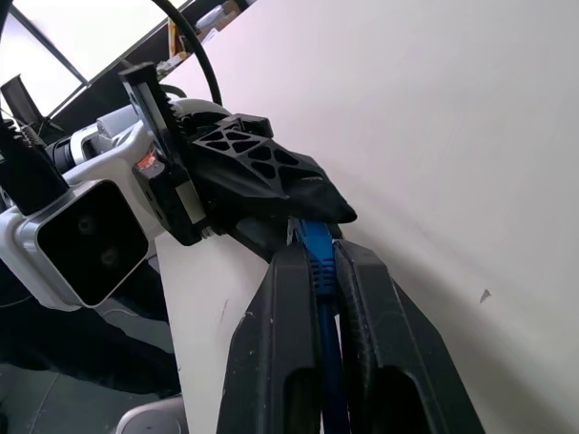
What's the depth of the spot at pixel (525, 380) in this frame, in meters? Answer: ~0.14 m
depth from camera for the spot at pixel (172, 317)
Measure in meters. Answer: ~0.27 m
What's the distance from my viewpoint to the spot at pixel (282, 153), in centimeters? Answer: ~12 cm
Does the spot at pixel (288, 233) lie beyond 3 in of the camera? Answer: yep
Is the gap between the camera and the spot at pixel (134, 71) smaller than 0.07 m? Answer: nope
